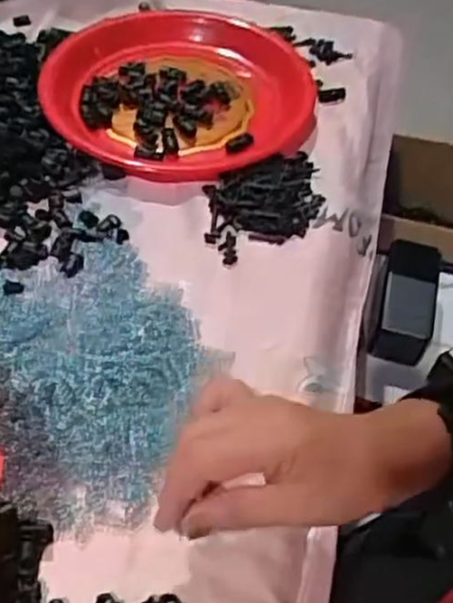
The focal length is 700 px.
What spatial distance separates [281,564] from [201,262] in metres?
0.260

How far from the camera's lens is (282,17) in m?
0.856

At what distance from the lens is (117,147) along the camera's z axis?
670mm

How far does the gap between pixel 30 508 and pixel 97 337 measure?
13.5 cm

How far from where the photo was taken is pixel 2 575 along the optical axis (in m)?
0.379

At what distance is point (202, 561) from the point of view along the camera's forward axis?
0.398 m

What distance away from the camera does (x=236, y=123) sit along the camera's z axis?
701 mm

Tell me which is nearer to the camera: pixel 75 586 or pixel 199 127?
pixel 75 586

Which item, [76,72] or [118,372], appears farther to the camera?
[76,72]

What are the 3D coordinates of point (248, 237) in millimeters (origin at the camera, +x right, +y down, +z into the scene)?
(17, -52, 587)

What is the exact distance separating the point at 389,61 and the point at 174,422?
56.3 cm

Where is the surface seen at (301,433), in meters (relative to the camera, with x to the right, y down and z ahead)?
(0.038, 0.068, 0.359)

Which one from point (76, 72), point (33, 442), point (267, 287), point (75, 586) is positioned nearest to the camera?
point (75, 586)

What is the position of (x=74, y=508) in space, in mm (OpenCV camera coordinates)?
(-93, 127, 417)

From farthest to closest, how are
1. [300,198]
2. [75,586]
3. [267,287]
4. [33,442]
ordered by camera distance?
[300,198]
[267,287]
[33,442]
[75,586]

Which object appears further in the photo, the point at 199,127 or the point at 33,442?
the point at 199,127

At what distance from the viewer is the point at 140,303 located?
52.7cm

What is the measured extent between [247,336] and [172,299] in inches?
2.64

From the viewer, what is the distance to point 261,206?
0.602 metres

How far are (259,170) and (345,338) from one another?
0.571 feet

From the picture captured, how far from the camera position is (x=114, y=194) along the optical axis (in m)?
0.622

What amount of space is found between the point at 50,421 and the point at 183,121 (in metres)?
0.360

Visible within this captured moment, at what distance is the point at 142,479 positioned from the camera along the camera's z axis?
1.417 feet
